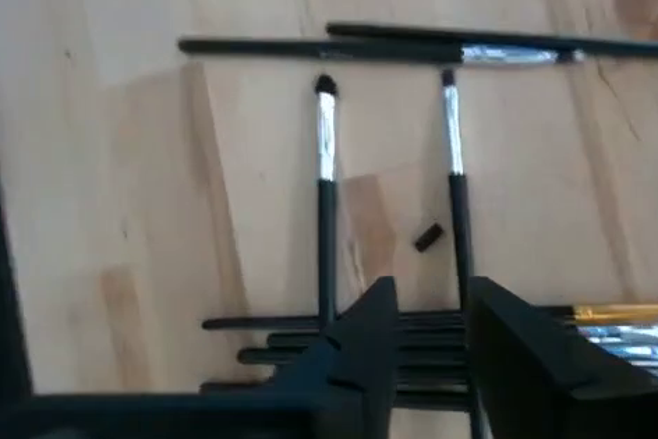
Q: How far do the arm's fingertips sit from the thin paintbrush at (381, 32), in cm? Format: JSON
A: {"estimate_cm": 9.6}
